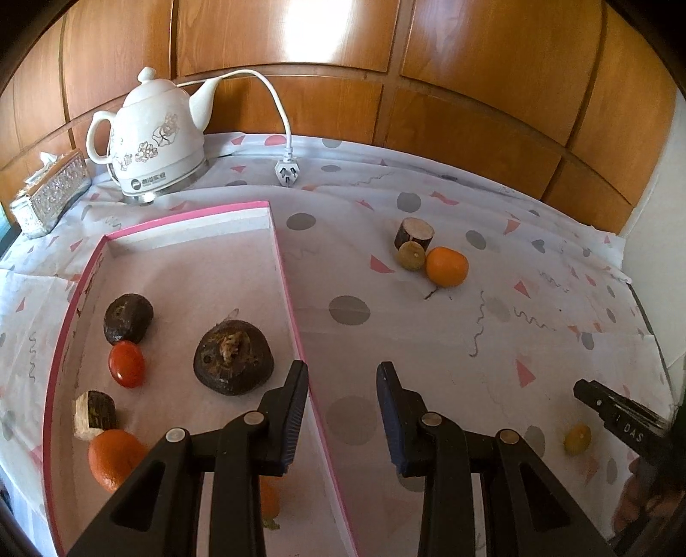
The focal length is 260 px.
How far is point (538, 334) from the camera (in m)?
0.216
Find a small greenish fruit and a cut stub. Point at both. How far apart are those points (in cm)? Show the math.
Small greenish fruit: pixel (411, 256), depth ≈ 22.9 cm
Cut stub: pixel (415, 231), depth ≈ 24.3 cm
Difference across the image ≈ 2.8 cm
Depth difference = 24.3 − 22.9 = 1.4 cm
Distance = √(difference across the image² + depth difference²) = √(2.8² + 1.4²) = 3.1 cm
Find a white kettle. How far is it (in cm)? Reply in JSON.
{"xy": [154, 136], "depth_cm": 22.2}
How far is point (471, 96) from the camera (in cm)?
30.2
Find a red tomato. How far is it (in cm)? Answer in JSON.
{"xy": [126, 363], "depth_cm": 11.8}
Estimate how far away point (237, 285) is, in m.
0.196
